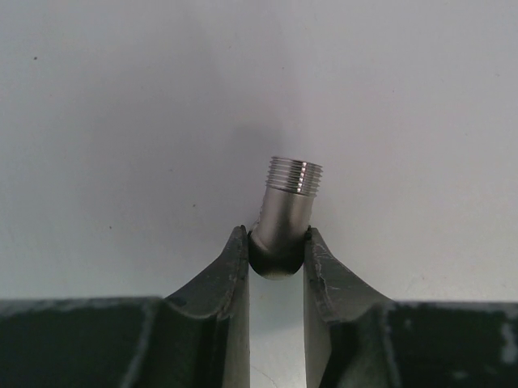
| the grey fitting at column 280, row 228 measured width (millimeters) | 18 |
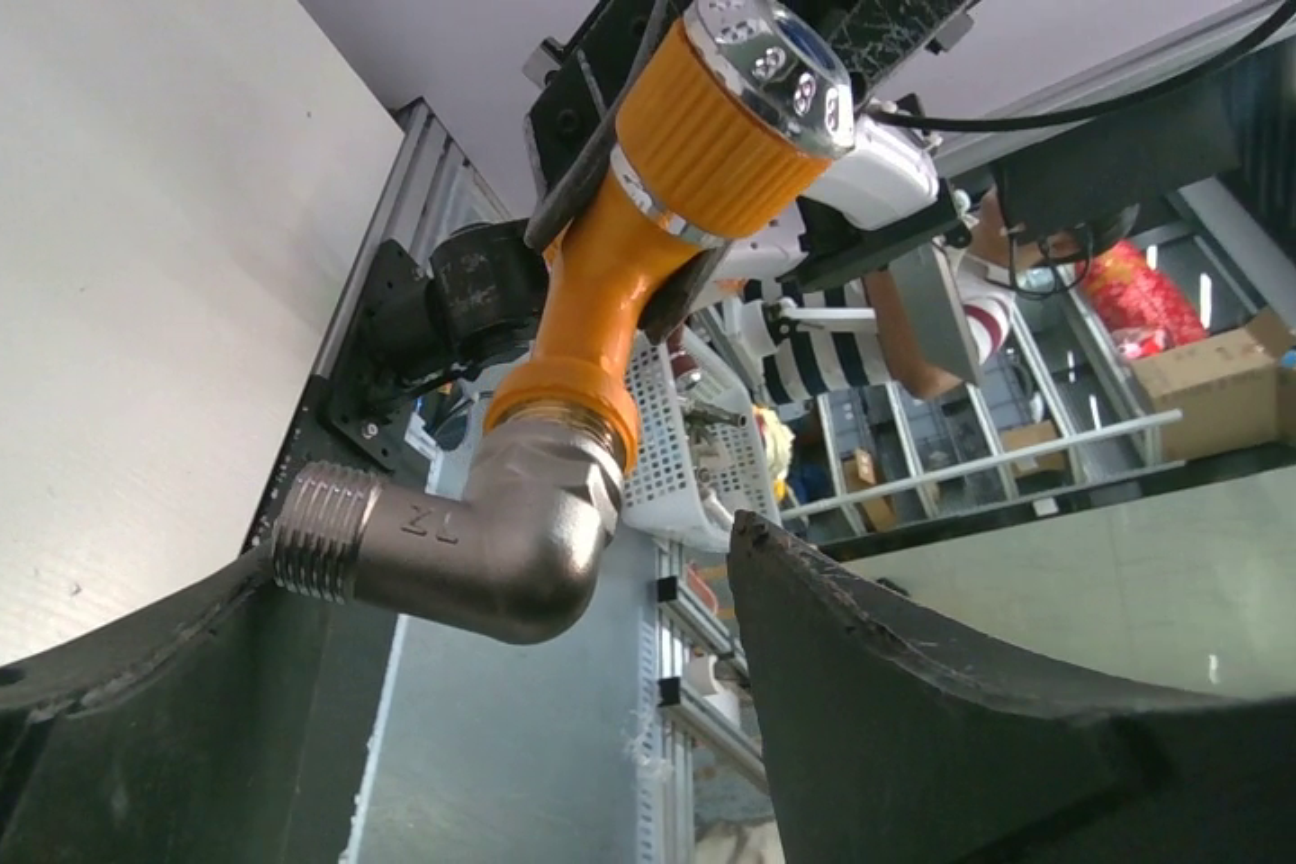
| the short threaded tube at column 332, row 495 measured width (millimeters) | 12 |
